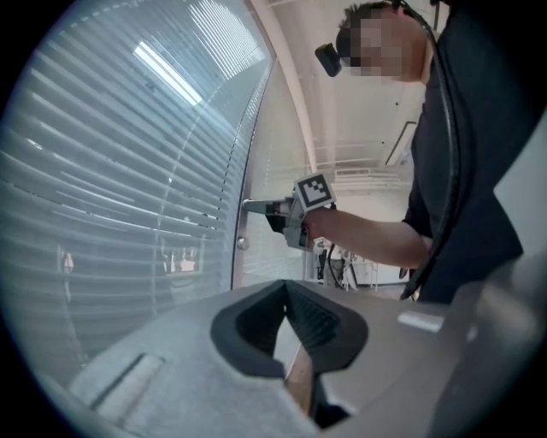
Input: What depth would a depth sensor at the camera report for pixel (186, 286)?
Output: It's about 17.0 cm away.
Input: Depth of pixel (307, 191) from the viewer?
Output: Around 23.4 cm.
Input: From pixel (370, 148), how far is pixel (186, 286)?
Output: About 352.1 cm apart.
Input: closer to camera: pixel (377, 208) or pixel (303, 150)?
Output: It's pixel (303, 150).
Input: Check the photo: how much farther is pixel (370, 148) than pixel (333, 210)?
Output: About 207.5 cm further away.
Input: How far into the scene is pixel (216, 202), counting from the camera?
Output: Somewhere near 23.9 cm.
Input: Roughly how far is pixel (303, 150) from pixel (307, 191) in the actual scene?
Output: 129.8 cm
